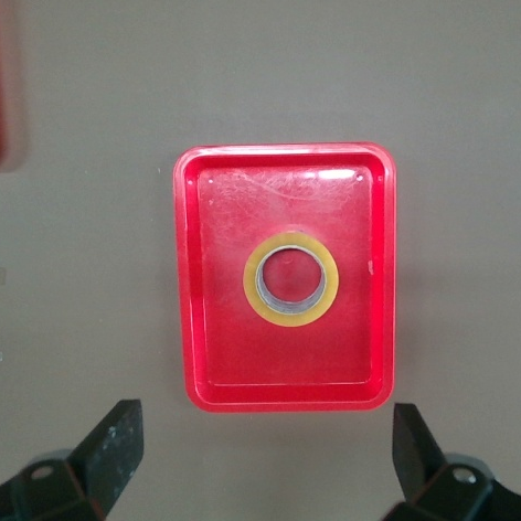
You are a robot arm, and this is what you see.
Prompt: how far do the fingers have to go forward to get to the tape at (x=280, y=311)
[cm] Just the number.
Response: 34.0

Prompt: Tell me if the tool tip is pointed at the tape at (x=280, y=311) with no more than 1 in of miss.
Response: no

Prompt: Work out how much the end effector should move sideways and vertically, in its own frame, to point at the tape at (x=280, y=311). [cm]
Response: left: 0.8 and down: 4.4

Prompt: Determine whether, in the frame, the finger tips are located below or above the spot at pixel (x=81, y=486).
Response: above

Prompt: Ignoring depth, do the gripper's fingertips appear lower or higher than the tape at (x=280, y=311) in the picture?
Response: lower

